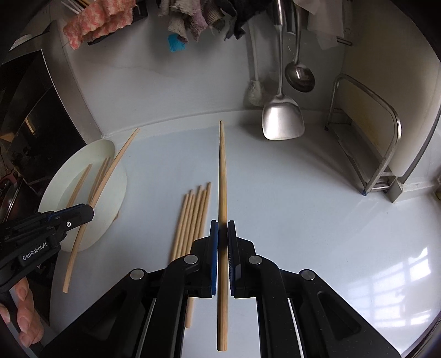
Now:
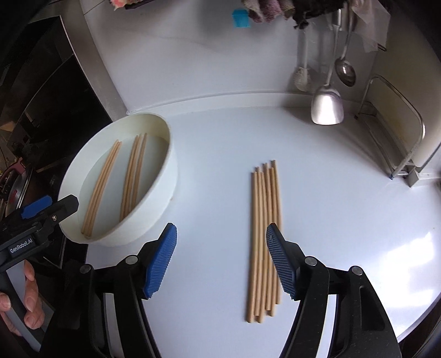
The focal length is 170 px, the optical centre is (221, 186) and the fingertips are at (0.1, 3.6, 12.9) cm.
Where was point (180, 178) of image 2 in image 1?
[127, 198]
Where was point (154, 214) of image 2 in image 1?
[99, 231]
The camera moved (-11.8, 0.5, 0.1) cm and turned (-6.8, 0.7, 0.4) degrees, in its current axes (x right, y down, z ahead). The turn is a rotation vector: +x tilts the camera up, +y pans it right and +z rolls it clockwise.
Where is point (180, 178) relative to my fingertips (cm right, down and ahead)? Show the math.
Same point in image 1: (127, 198)
Lens distortion: too large to triangulate
Estimated depth ~ 30.4 cm
Right of the camera = (x - centre x) * depth / focal length = (180 - 221) * 30.4 / 170 = -7.3 cm
Down from the camera = (y - centre y) * depth / focal length = (178 - 186) * 30.4 / 170 = -1.4 cm
From the fingertips = (right, down, depth) - fingertips = (-7.3, -1.4, 30.4) - (0.1, 3.6, 12.9) = (-7.4, -5.0, 17.5) cm
Between the fingers? no
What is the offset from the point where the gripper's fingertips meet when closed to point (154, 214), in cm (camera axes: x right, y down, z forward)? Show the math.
Same point in image 1: (99, 231)
Lens distortion: too large to triangulate
Estimated depth ~ 23.1 cm
Right of the camera ~ -9.8 cm
Down from the camera ~ 4.0 cm
From the fingertips = (right, down, depth) - fingertips = (-9.8, 4.0, 23.1) - (0.1, 3.6, 12.9) = (-9.9, 0.4, 10.2) cm
Between the fingers? no
